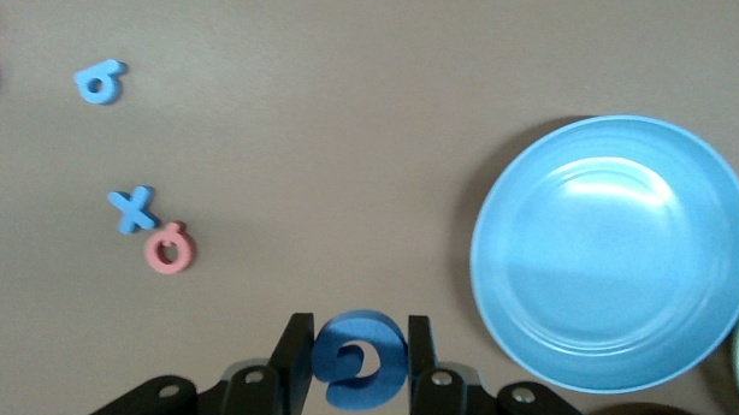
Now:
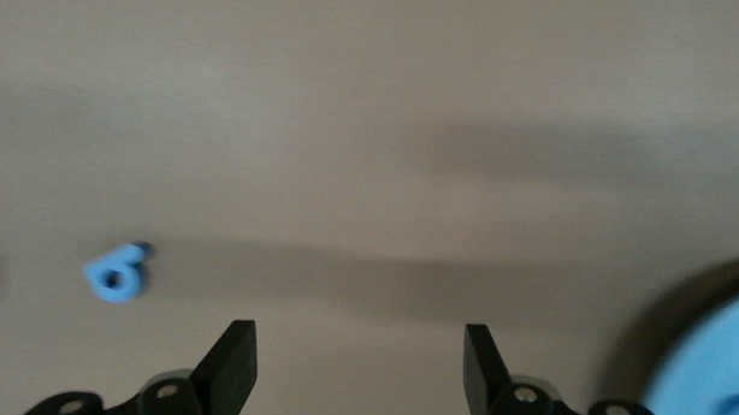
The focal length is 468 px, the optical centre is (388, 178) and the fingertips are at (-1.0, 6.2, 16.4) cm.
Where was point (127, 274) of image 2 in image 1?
[107, 83]
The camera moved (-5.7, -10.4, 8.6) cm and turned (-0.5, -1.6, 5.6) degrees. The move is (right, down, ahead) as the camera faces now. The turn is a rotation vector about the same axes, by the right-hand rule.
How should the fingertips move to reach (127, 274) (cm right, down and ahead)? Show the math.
Match in image 1: (107, 83)
Lens distortion: small
Corrected for the turn = (107, 83) rotated by (0.5, 1.6, -5.6) degrees = (116, 107)
Parallax in y = 107 - 274 = -167 px
Pixels from centre = 107 - 178 = -71 px
Depth = (focal length × move down - pixels from centre × move ahead) / parallax = (468 × (-10.4) - (-71) × 8.6) / (-167) = (-4867.2 - (-610.6)) / (-167) = -4256.6 / (-167) = 25.5 cm
Right of the camera ≈ -14.4 cm
Down from the camera ≈ 5.3 cm
Offset = (right, down, depth) - fingertips = (-14.4, 5.3, 25.5) - (-1.0, 6.2, 16.4) = (-13.4, -0.9, 9.1) cm
Between the fingers? no
